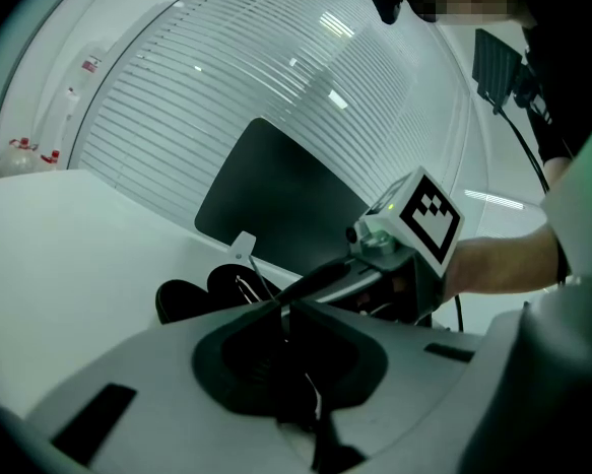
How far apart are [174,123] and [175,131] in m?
0.016

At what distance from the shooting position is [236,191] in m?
0.246

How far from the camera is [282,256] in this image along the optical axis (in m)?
0.327

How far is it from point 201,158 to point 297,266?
11.65 inches

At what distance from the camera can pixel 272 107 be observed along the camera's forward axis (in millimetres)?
231

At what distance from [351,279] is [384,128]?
438 mm

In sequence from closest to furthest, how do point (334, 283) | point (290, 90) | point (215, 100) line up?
point (334, 283) < point (215, 100) < point (290, 90)

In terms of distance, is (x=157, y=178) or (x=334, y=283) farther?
(x=157, y=178)

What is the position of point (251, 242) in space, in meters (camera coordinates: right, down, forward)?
(-0.085, 0.010, 0.286)

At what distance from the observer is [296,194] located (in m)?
0.285

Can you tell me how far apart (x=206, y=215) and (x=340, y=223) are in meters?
0.280

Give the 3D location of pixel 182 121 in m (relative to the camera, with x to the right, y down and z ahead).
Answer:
(-0.199, -0.204, 0.186)

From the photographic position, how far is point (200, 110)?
191 millimetres

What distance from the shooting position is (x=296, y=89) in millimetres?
232

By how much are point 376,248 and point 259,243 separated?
0.226 meters

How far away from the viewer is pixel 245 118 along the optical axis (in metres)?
0.223

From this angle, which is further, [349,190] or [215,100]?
[349,190]

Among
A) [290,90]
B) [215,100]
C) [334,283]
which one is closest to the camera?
[334,283]

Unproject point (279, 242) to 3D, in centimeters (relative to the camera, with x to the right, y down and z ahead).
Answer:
(-3.3, 1.1, 31.1)

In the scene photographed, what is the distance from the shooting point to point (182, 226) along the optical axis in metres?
0.246

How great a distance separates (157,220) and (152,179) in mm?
79

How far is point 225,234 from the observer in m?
0.267

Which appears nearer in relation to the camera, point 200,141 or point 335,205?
point 200,141
